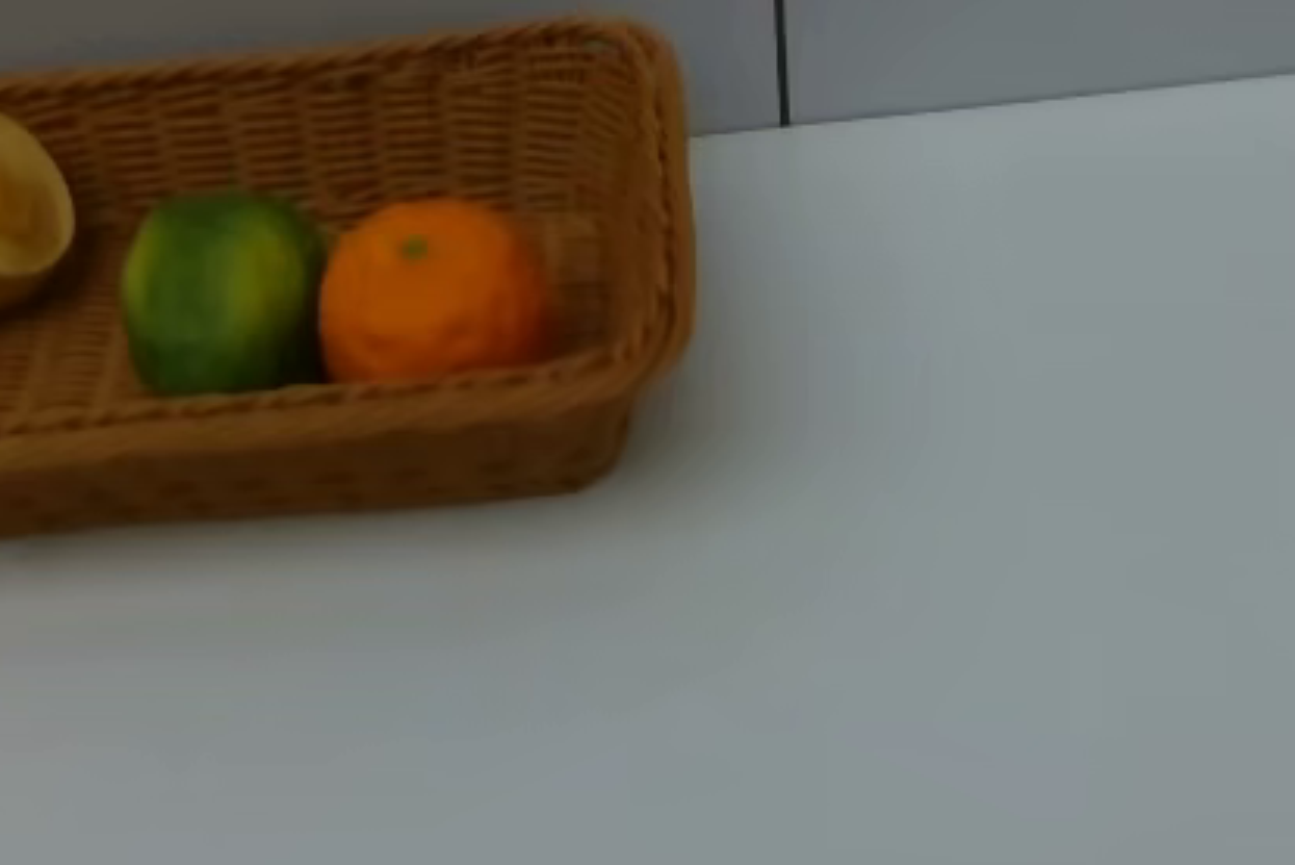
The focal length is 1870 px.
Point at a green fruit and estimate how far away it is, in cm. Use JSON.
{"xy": [223, 279], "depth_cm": 57.1}
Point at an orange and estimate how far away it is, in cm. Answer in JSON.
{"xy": [435, 288], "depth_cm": 55.9}
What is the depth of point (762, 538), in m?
0.566
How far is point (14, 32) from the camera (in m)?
0.686
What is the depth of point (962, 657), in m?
0.526
